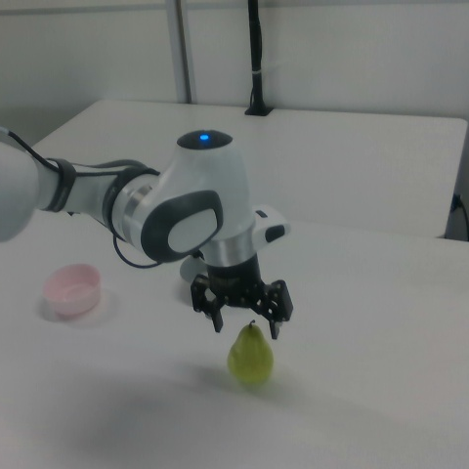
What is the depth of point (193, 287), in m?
0.890
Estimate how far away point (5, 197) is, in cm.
56.0
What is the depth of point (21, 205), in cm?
57.6
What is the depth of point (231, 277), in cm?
81.6
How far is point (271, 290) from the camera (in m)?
0.847
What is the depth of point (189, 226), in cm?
70.3
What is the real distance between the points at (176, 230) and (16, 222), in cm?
19.5
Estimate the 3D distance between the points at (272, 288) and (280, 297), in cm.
1.8
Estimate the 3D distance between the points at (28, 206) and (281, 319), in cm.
43.4
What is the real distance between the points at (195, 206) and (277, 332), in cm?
29.5
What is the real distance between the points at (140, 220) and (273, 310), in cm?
29.8
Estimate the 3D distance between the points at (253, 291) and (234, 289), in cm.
3.9
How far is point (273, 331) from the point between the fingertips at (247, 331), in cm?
5.1
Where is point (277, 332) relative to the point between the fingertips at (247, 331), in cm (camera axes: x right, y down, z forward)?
4.0, -0.4, -3.4
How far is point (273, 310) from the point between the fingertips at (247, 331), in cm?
6.5
